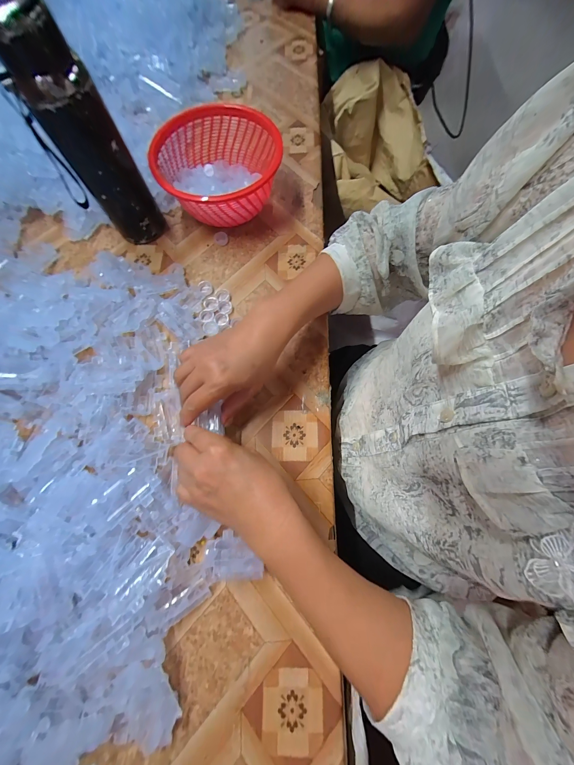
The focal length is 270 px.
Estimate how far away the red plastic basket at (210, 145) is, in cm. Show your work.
Edges: (147, 156), (282, 156)
Physical size: about 20.4 cm
Size in pixels = 282 - 147 = 135 px
Distance = focal length * physical size / size in pixels = 270 * 20.4 / 135 = 40.8 cm
